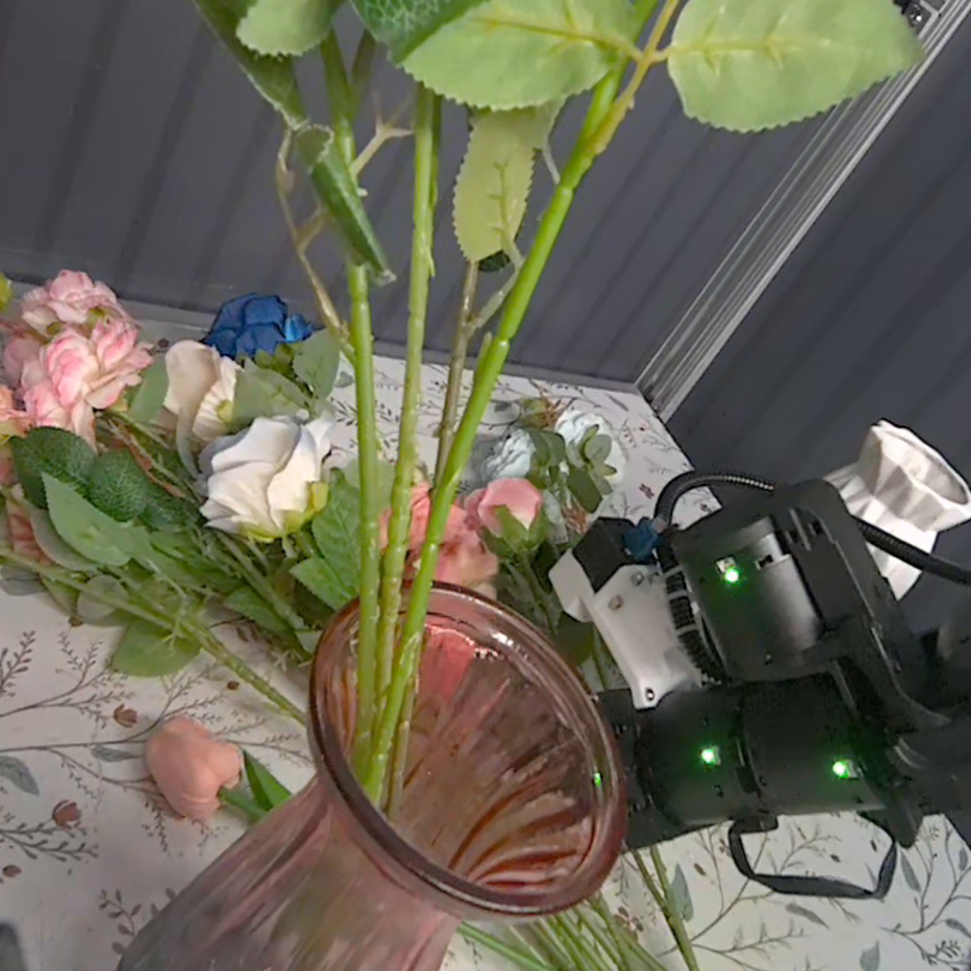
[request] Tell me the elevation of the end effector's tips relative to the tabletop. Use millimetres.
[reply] 318 millimeters
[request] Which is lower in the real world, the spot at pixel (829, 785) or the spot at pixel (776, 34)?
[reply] the spot at pixel (829, 785)
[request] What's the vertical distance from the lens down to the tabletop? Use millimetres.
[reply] 401 millimeters
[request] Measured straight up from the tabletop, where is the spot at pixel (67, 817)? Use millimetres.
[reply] 0 millimeters
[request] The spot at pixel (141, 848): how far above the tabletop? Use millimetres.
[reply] 0 millimeters
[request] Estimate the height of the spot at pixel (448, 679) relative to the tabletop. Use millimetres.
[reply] 193 millimeters
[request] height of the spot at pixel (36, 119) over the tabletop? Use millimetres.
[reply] 97 millimeters
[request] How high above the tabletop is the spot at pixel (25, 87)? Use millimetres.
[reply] 114 millimeters
